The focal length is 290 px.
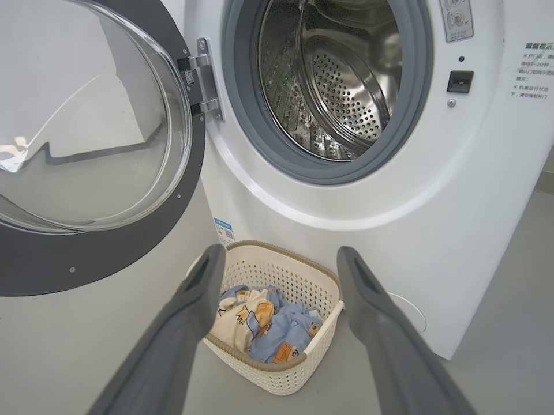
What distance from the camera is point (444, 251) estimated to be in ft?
1.224

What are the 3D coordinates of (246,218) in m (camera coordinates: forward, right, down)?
(0.633, -0.068, 0.024)

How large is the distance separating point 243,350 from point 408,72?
489 millimetres

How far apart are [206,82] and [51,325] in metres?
0.664

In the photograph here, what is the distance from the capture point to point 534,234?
73.0 cm

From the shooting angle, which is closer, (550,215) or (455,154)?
(455,154)

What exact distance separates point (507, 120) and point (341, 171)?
211 millimetres

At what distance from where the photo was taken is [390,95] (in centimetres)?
63.2

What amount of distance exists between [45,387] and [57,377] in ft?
0.084

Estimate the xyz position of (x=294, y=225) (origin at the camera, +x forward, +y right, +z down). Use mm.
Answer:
(544, 33, 35)

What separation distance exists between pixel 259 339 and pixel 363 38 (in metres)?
0.635

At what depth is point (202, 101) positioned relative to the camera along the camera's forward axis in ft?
1.599

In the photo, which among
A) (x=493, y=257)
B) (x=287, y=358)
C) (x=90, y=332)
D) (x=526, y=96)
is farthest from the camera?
(x=90, y=332)

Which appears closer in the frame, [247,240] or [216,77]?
[216,77]

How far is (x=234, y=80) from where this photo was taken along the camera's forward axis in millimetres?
469

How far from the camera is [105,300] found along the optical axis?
693 millimetres

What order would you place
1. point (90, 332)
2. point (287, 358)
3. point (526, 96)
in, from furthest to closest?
point (90, 332) > point (287, 358) > point (526, 96)

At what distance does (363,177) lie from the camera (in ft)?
1.395

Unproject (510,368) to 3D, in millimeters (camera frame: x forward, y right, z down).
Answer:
(468, 394, 272)

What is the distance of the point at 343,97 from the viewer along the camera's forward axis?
2.181 ft

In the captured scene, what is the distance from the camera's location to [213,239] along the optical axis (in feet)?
2.767

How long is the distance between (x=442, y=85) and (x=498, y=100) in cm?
5.6

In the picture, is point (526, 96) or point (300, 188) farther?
point (300, 188)
